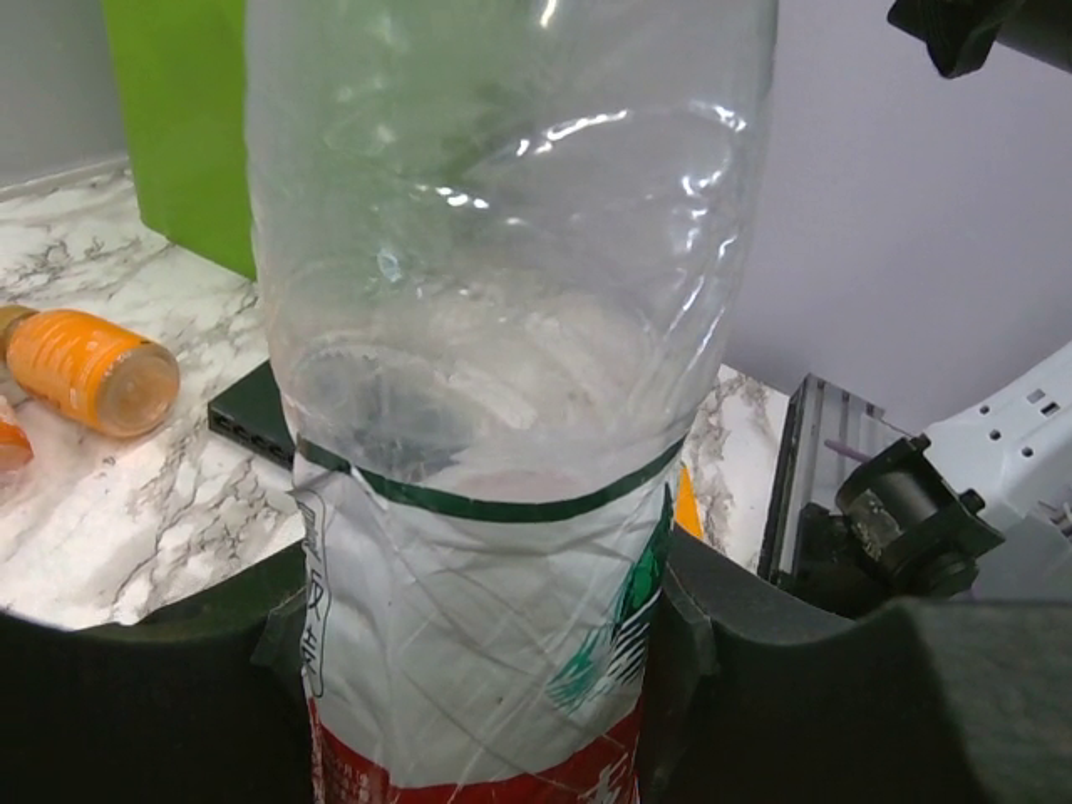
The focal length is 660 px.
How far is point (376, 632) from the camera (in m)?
0.070
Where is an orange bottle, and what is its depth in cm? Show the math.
Location: (92, 372)
Endpoints: (60, 416), (104, 318)
Size in the image = √((104 - 60)² + (416 - 318)²) = 107 px
Real size ≈ 6.6 cm
Depth = focal length × real size / size in the image = 660 × 6.6 / 107 = 40.7 cm
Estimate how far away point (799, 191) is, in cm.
63.1
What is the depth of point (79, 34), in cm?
58.0
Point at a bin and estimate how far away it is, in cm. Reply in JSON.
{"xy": [176, 134], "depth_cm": 51.9}
